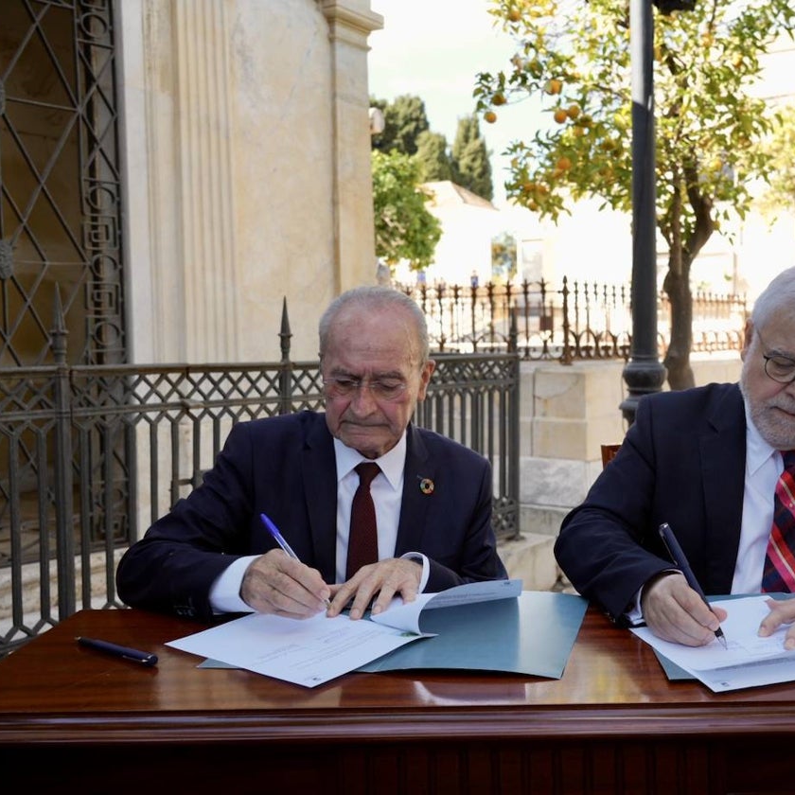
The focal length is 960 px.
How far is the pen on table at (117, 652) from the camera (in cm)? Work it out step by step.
Edges: (76, 641), (157, 662)
Physical span ~ 15.5 cm
Span in the image = sqrt((157 - 76)**2 + (662 - 641)**2) = 84 px
Distance = focal length * physical span / span in the image = 960 * 15.5 / 84 = 177.1 cm
